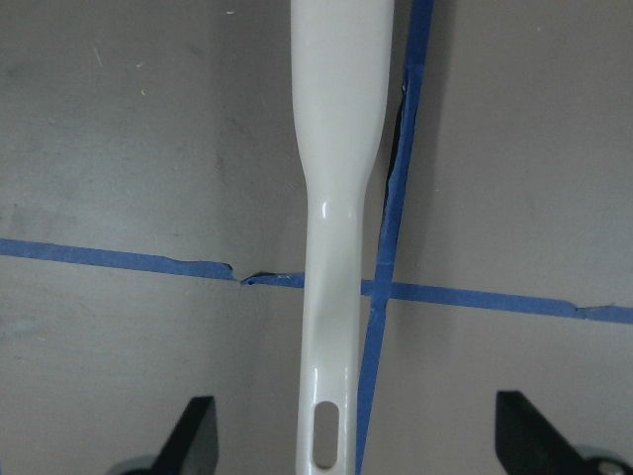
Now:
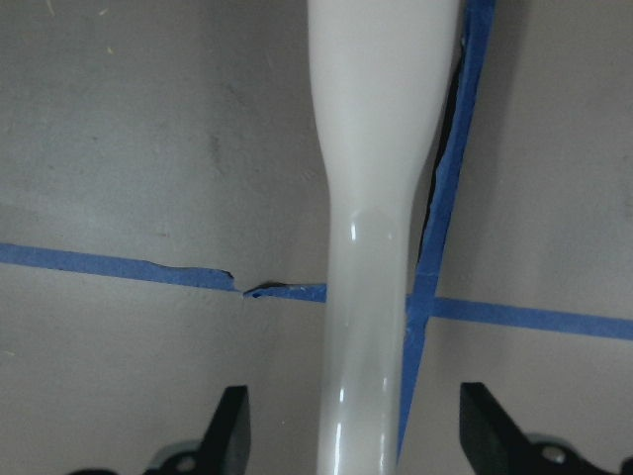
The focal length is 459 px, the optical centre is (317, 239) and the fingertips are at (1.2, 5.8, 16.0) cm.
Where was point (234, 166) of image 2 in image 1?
[235, 180]
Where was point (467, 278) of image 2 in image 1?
[416, 266]
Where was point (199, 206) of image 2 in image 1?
[206, 211]
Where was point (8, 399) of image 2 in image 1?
[36, 380]
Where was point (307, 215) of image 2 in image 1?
[291, 217]
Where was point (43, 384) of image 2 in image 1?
[68, 366]
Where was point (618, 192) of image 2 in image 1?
[524, 197]
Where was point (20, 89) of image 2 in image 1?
[71, 121]
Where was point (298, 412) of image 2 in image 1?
[284, 384]
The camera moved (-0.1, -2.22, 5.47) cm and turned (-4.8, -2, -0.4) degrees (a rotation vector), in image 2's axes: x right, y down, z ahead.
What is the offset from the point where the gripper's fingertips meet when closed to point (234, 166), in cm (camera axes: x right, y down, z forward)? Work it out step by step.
Same point in image 1: (235, 180)
Lens distortion: small
With the camera's turn undone = (235, 180) rotated by (4.8, 2, 0.4) degrees = (251, 140)
Shift in y = 140 - 166 = -26 px
Pixels from centre = 140 - 239 = -99 px
Depth = (focal length · move down - pixels from centre · move ahead) / shift = (459 · (-2.22) - (-99) · 5.47) / (-26) = (-1018.98 - (-541.53)) / (-26) = -477.45 / (-26) = 18.4 cm
Right of the camera = (x - centre x) · depth / focal length = (234 - 317) · 18.4 / 459 = -3.3 cm
Down from the camera = (y - centre y) · depth / focal length = (166 - 239) · 18.4 / 459 = -2.9 cm
Offset = (right, down, depth) - fingertips = (-3.3, -2.9, 18.4) - (1.2, 5.8, 16.0) = (-4.5, -8.7, 2.4) cm
Would closing now pinch that exact spot? no
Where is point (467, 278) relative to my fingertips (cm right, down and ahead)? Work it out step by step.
Same point in image 1: (416, 266)
Lens distortion: small
With the camera's turn undone = (416, 266) rotated by (4.8, 2, 0.4) degrees = (433, 228)
Shift in y = 228 - 278 = -50 px
Pixels from centre = 228 - 239 = -11 px
Depth = (focal length · move down - pixels from centre · move ahead) / shift = (459 · (-2.22) - (-11) · 5.47) / (-50) = (-1018.98 - (-60.17)) / (-50) = -958.81 / (-50) = 19.2 cm
Right of the camera = (x - centre x) · depth / focal length = (467 - 317) · 19.2 / 459 = 6.3 cm
Down from the camera = (y - centre y) · depth / focal length = (278 - 239) · 19.2 / 459 = 1.6 cm
Offset = (right, down, depth) - fingertips = (6.3, 1.6, 19.2) - (1.2, 5.8, 16.0) = (5.1, -4.2, 3.2) cm
Would closing now pinch that exact spot? no
